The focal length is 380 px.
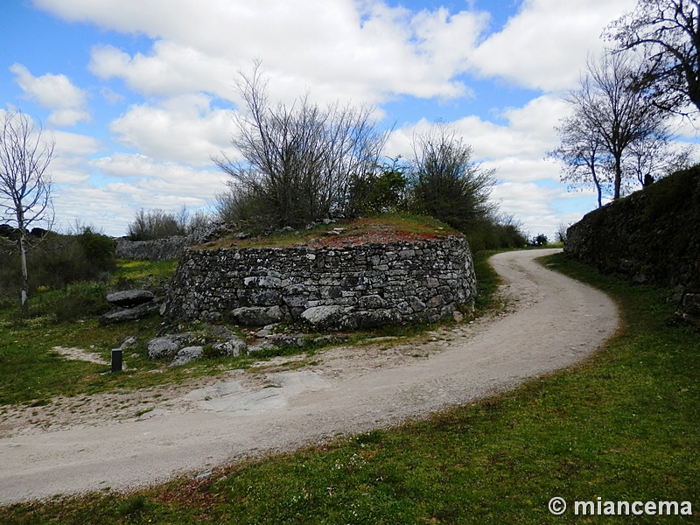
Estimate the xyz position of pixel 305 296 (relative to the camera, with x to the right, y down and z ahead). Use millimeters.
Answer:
(-1613, 1229, 13859)

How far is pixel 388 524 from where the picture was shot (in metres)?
3.99

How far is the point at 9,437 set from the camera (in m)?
7.01

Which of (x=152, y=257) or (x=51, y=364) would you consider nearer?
(x=51, y=364)

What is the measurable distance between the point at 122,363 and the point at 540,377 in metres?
11.4

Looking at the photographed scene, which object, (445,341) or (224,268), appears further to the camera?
(224,268)

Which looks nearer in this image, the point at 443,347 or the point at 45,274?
the point at 443,347

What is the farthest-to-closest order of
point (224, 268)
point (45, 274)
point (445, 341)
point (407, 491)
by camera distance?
point (45, 274) > point (224, 268) > point (445, 341) > point (407, 491)

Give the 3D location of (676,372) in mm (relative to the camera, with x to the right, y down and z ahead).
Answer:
(6481, 2178, 7531)

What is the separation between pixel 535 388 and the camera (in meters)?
7.43

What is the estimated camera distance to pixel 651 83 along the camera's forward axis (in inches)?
602

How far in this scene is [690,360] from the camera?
8.01 meters

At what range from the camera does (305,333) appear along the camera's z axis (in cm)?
1250

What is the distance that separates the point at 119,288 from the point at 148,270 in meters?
8.10

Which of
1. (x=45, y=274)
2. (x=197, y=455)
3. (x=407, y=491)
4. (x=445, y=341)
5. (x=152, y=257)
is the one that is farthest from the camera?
(x=152, y=257)

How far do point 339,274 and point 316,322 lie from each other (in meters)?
2.13

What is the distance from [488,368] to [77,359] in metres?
12.7

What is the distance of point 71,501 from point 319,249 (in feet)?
34.4

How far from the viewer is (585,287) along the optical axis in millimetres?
17078

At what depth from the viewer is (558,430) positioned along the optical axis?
5.67 m

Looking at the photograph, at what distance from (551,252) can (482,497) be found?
99.5 ft

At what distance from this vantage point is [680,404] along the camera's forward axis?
6203mm

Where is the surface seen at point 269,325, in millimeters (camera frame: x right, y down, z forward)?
(-2785, 2176, 13211)
